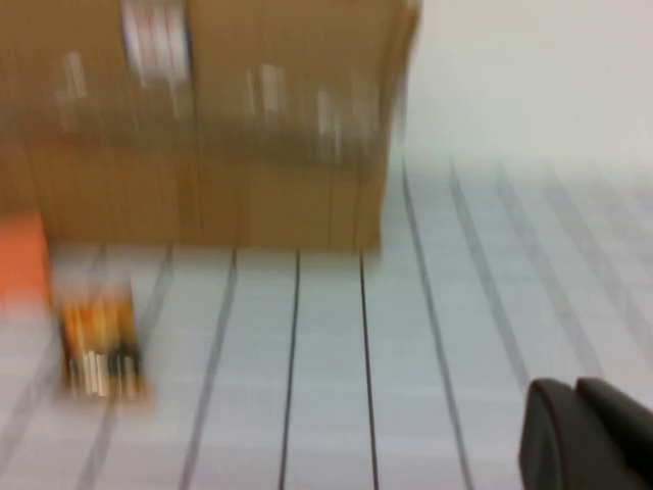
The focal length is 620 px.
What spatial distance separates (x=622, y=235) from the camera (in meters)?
0.56

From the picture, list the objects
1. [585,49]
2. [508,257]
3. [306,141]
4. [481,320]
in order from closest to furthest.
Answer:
[306,141] → [481,320] → [508,257] → [585,49]

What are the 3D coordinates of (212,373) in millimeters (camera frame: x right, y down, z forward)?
(-69, 70, 382)

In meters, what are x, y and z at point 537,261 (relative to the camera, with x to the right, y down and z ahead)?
(0.175, 0.003, 0.512)

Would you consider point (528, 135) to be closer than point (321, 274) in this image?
No

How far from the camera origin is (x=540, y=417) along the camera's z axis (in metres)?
0.11

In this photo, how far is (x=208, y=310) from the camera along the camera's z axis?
1.419 ft

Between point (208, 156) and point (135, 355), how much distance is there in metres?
0.14

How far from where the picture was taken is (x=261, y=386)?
375 millimetres

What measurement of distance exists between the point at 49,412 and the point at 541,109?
1.695 feet

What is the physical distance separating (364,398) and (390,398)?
15 millimetres

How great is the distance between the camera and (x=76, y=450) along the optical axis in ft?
1.08

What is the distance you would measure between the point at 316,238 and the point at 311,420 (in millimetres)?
151

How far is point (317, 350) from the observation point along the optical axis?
404 millimetres

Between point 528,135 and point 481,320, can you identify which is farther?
point 528,135

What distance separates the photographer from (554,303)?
0.46m

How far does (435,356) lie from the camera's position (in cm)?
40.7

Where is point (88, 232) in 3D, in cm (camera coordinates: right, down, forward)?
(-17.1, -1.9, 45.0)

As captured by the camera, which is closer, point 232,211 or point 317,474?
point 317,474

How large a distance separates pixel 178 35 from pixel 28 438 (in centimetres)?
23.9

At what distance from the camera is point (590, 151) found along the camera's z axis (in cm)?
65.0

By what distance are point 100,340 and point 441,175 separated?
0.40m

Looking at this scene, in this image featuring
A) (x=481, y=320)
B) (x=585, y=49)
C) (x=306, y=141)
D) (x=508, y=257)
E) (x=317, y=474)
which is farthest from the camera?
(x=585, y=49)
